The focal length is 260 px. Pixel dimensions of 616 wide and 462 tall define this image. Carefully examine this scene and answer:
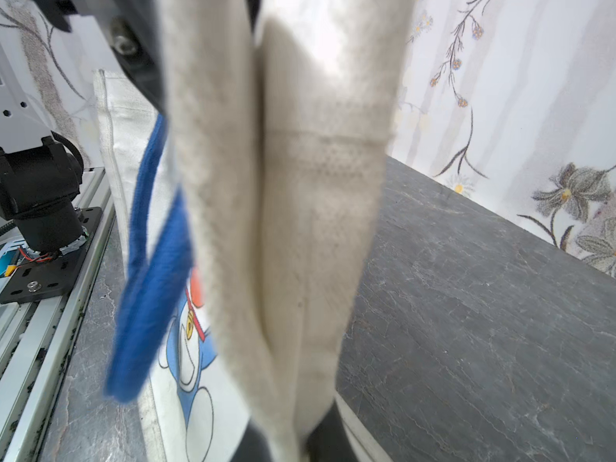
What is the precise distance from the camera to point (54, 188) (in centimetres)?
31.4

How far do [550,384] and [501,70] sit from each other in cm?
53.0

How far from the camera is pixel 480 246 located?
468mm

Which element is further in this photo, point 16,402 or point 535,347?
point 535,347

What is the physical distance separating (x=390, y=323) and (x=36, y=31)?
2.580 feet

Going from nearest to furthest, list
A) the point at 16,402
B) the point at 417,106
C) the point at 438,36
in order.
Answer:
the point at 16,402 → the point at 438,36 → the point at 417,106

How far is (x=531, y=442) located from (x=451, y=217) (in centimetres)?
36.8

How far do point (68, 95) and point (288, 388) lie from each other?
760 millimetres

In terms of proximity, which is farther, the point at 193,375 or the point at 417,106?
the point at 417,106

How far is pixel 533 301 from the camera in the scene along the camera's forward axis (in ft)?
1.232

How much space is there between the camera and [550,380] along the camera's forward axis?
0.287m

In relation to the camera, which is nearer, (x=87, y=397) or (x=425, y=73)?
(x=87, y=397)

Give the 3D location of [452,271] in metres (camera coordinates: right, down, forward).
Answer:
(0.214, 0.056, 0.410)

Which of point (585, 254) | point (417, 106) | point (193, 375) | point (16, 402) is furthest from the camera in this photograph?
point (417, 106)

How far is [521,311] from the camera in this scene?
0.358 m

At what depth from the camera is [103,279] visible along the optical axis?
34.5 cm

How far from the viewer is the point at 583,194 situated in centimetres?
46.8

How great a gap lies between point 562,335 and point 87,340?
0.543 metres

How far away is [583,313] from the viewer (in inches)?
14.33

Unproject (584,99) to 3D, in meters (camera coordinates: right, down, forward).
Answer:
(0.445, -0.199, 0.447)

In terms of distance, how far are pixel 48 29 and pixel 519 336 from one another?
2.960 feet

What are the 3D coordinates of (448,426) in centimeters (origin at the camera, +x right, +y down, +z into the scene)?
(12.2, 16.0, 24.4)

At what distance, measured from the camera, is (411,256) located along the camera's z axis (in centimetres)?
43.3
